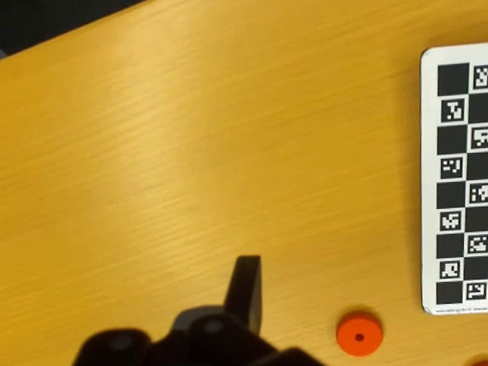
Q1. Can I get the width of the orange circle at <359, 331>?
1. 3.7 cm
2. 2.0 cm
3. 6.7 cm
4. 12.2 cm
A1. 1

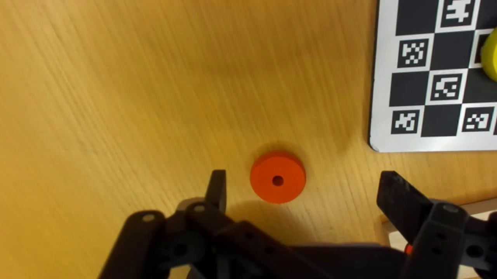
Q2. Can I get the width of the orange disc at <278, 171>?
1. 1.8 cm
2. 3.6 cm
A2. 2

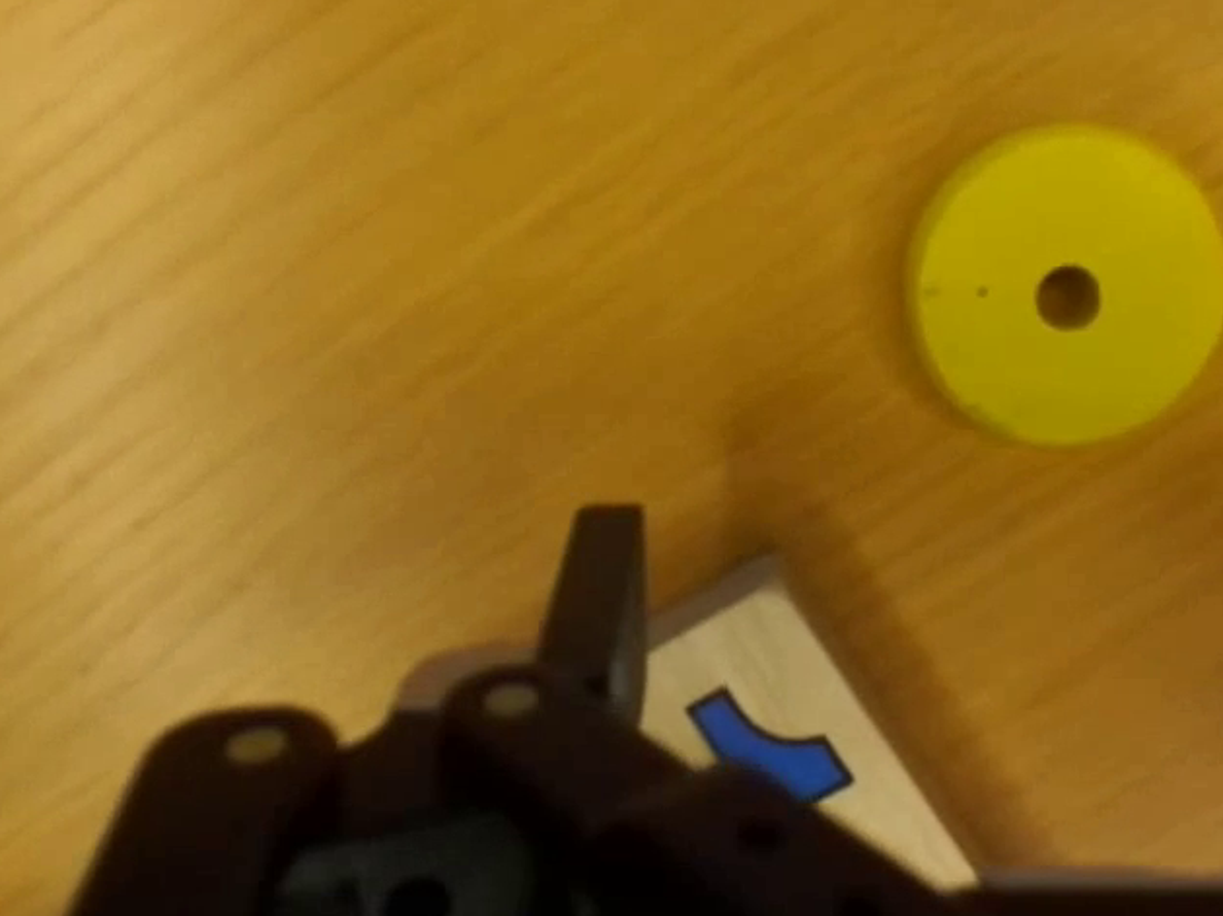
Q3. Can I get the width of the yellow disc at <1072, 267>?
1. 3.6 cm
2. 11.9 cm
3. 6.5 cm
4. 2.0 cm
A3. 1

